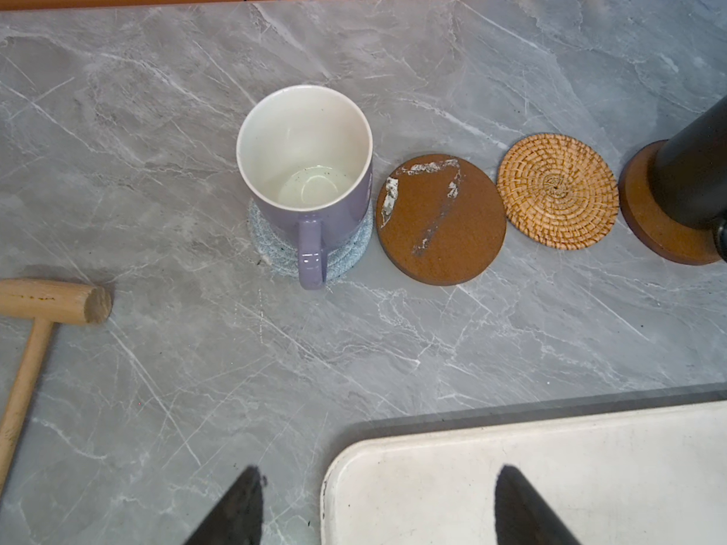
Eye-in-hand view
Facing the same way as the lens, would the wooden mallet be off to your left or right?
left
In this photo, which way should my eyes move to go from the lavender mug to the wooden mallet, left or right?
left
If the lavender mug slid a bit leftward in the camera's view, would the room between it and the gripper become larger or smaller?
larger
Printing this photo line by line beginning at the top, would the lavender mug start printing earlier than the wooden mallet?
yes
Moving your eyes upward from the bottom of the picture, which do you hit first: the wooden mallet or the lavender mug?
the wooden mallet
